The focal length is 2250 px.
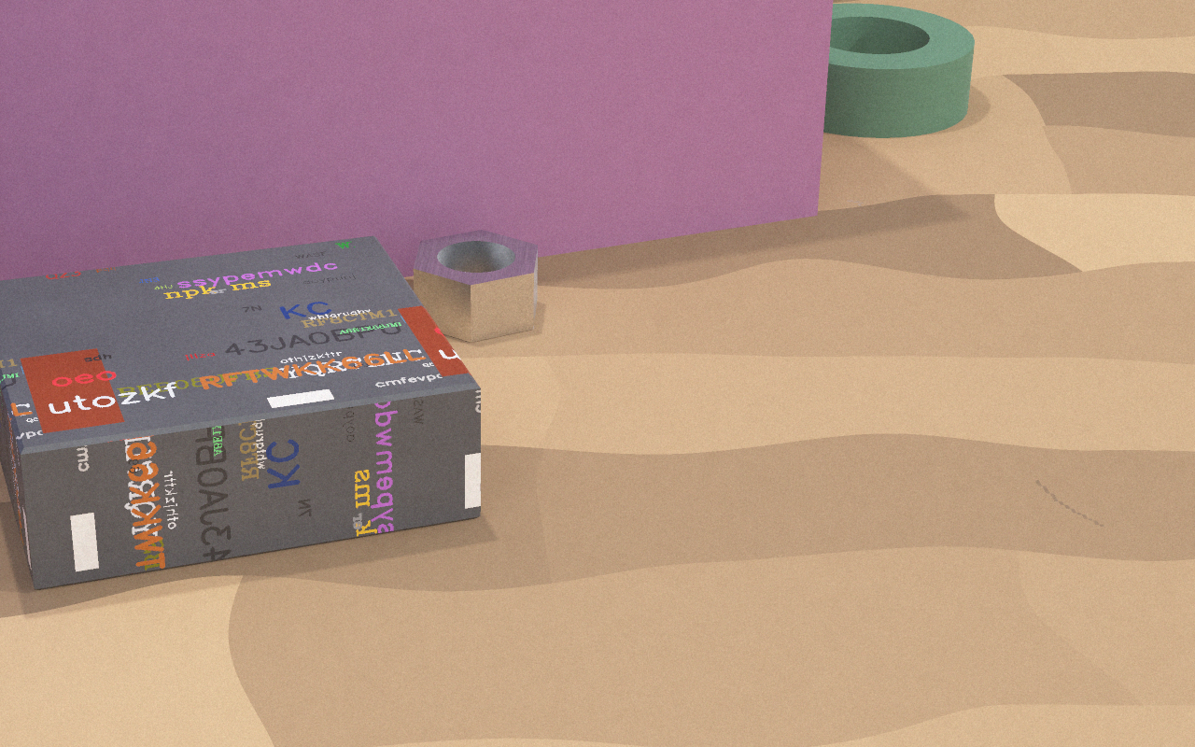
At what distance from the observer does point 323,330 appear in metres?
0.417

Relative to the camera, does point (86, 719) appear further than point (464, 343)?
No

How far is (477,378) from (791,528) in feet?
0.273

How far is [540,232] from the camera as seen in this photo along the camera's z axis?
516 mm

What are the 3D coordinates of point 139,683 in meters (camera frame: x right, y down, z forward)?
(-0.074, 0.050, 0.363)

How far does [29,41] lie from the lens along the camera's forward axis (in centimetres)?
45.0

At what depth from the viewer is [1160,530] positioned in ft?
1.359

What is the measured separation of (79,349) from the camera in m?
0.408

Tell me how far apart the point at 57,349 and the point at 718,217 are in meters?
0.181

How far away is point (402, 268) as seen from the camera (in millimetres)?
505

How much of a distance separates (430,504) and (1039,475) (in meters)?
0.118

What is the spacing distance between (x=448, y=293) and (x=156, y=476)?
0.349 feet

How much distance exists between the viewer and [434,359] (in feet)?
1.336

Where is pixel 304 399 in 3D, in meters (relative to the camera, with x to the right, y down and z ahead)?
(-0.051, 0.004, 0.393)

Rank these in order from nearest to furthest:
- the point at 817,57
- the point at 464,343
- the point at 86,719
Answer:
the point at 86,719 < the point at 464,343 < the point at 817,57

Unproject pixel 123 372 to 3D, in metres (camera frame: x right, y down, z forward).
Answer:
(-0.084, 0.000, 0.400)

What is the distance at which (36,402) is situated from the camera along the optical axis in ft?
1.276

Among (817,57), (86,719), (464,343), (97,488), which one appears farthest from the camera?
(817,57)

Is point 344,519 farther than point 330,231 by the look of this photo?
No

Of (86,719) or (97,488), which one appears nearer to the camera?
(86,719)

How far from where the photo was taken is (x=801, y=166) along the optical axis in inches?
21.12

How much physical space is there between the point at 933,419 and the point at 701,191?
0.335 feet

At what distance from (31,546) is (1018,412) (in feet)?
0.644
